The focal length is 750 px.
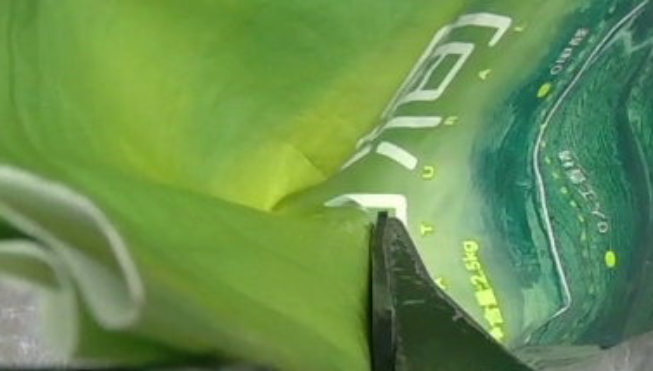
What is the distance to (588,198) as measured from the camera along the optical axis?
196 mm

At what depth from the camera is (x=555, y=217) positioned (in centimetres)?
19.0

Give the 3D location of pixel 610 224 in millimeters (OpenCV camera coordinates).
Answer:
(79, 11, 204)

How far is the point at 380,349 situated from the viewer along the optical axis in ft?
0.283

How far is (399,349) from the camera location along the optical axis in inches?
3.33

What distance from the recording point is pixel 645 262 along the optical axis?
22.3 cm

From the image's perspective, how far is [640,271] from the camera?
0.222 m

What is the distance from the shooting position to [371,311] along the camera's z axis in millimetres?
99

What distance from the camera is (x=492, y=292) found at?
0.588ft

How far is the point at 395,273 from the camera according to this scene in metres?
0.111

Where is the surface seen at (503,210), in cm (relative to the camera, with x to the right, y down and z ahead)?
(4.3, 0.6, 18.0)
